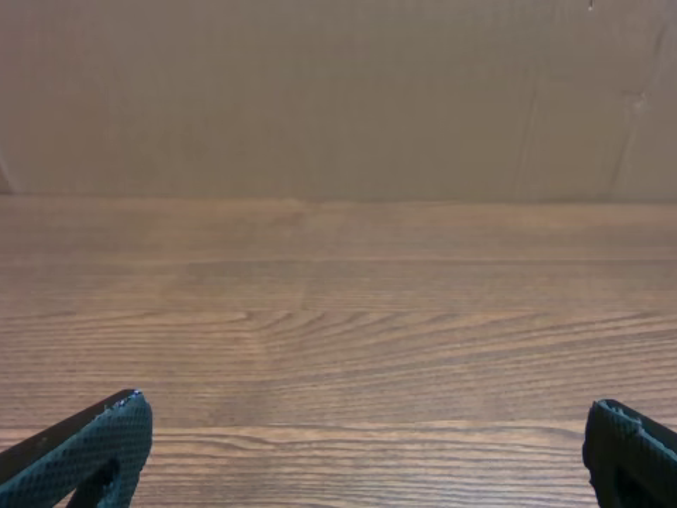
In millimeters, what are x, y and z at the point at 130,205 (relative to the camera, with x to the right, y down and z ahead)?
(-264, -62, 604)

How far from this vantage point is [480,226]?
55.2 cm

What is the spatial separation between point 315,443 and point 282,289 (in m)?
0.174

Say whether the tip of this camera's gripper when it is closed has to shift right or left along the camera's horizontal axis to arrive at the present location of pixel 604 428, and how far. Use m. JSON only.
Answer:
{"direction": "right", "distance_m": 0.045}

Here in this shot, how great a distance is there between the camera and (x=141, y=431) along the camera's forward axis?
0.312ft

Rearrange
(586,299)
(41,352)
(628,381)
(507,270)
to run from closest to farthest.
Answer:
(628,381) → (41,352) → (586,299) → (507,270)

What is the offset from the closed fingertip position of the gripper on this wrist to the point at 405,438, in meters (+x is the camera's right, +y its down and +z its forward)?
(0.037, 0.084, 0.195)

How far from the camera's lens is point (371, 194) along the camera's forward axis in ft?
2.029

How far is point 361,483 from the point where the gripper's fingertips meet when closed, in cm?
19.6

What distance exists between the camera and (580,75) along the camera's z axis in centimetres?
53.3

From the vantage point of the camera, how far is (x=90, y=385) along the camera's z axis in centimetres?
33.4

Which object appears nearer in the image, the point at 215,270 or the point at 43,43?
the point at 215,270

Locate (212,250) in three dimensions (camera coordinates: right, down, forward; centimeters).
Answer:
(-13.4, -0.4, 50.1)

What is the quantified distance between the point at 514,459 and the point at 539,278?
0.225m

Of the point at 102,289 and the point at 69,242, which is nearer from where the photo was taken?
the point at 102,289

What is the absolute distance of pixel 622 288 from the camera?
43.4cm

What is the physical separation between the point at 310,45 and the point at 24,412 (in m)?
0.436

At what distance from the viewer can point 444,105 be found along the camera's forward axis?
1.818 ft

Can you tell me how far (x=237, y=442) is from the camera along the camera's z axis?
29.1 centimetres

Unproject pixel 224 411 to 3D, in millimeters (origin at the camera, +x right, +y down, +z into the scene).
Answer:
(-76, 106, 313)

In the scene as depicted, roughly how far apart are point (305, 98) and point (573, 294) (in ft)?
1.219

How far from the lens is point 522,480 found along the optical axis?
10.33 inches

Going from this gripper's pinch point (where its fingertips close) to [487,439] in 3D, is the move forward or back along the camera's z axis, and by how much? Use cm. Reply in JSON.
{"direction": "forward", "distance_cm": 19.2}

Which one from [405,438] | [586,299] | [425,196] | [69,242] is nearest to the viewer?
[405,438]

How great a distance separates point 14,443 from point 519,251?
0.467 m

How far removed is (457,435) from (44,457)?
26.8cm

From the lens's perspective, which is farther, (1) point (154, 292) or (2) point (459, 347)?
(1) point (154, 292)
